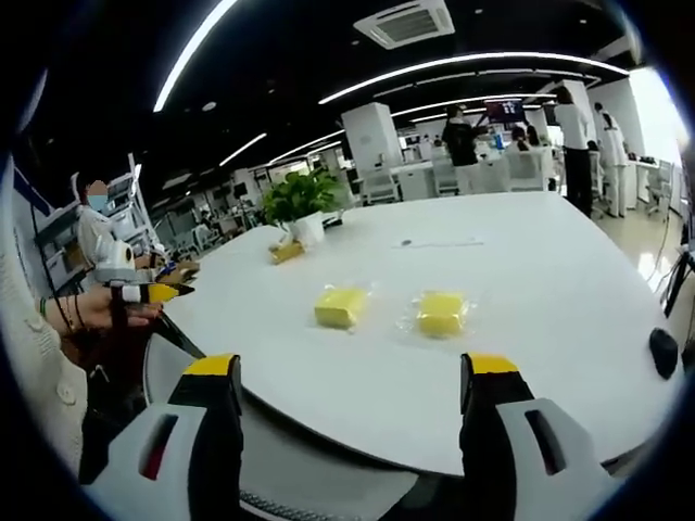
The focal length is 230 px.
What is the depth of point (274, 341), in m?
0.456
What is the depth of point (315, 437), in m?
0.242
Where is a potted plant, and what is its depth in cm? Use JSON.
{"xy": [295, 203], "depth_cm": 84.6}
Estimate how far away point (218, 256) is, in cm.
146.4
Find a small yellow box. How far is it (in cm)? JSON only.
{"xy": [339, 306], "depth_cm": 44.4}
